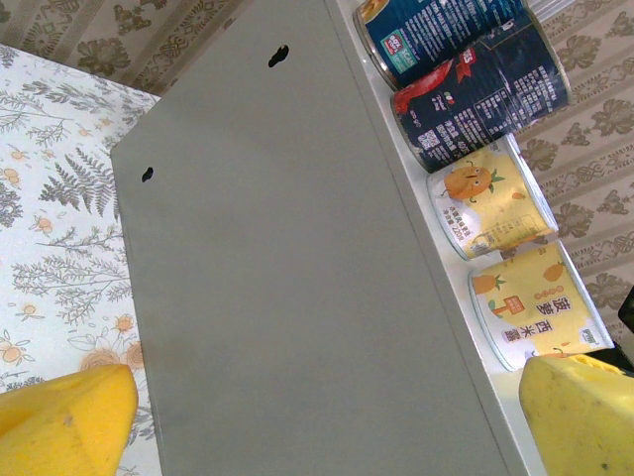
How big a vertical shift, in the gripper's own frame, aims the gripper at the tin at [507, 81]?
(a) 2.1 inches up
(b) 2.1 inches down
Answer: a
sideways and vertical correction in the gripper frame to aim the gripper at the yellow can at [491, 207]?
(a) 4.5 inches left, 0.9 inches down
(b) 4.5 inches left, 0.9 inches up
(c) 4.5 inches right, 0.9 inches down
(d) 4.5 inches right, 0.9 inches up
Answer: c
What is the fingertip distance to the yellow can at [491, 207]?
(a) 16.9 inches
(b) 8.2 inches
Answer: b
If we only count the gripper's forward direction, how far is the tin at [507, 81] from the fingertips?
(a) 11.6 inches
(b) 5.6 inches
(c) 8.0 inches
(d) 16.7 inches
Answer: c
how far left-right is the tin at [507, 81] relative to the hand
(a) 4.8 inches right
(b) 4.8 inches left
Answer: a
